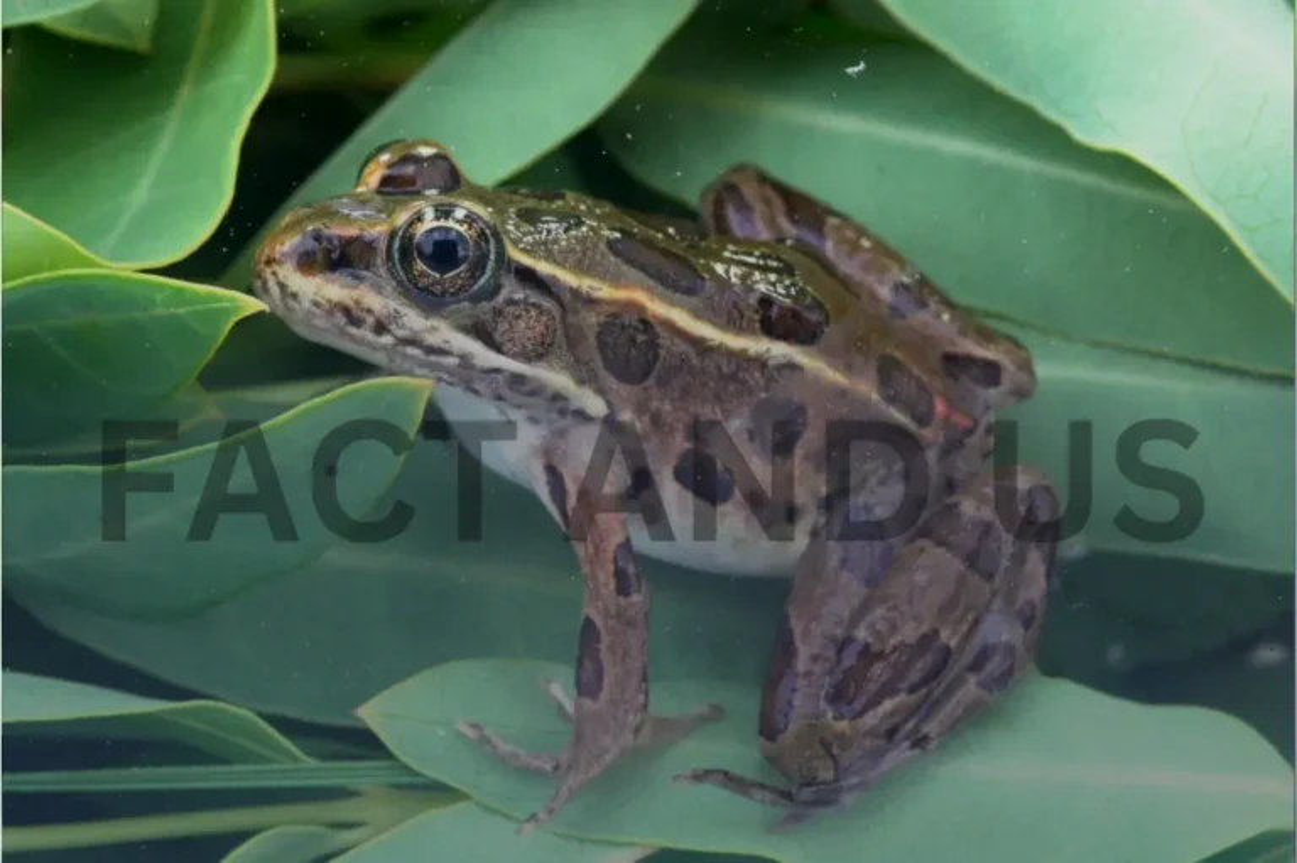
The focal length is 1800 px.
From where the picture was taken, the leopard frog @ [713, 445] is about 169 millimeters away.
